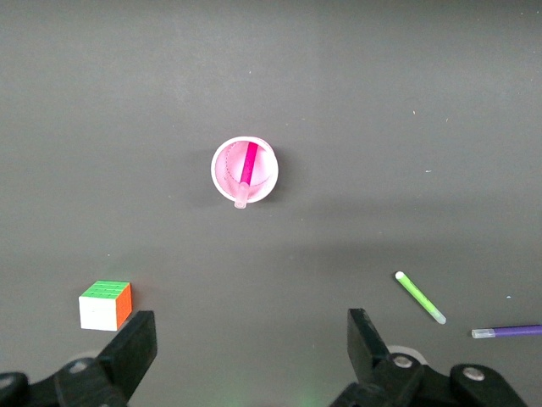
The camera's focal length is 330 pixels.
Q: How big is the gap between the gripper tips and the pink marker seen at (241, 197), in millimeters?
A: 301 millimeters.
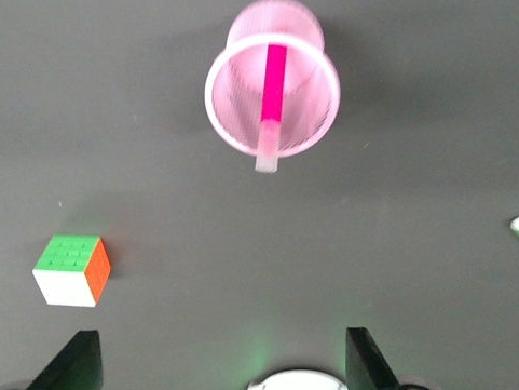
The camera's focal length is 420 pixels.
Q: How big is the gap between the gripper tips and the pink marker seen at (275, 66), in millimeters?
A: 214 millimeters.
